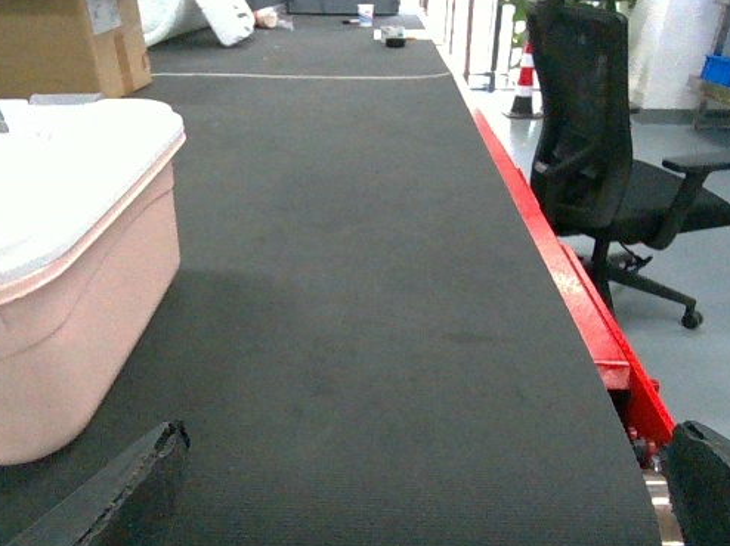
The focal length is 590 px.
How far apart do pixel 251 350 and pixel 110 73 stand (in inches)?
39.17

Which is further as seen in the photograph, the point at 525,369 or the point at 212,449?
the point at 525,369

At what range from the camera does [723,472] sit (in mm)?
82

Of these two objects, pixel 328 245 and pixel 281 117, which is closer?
pixel 328 245

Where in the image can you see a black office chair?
(608, 160)

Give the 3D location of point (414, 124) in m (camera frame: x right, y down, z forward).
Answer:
(0.091, -0.275, 1.117)

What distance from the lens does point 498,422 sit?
0.41 meters

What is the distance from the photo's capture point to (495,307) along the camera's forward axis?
550mm

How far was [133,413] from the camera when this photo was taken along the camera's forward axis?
1.373 ft

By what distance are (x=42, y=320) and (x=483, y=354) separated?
1.051 ft

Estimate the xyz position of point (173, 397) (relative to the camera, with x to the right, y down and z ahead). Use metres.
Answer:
(-0.142, 0.093, 0.435)

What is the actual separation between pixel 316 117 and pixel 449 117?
0.26 meters

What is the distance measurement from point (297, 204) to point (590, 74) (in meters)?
1.07

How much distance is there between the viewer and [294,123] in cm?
111.7

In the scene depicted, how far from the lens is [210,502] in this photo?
1.178 feet

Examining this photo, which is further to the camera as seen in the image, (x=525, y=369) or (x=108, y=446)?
(x=525, y=369)

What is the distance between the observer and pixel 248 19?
209.8 cm

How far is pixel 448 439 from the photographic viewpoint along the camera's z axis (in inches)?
15.77
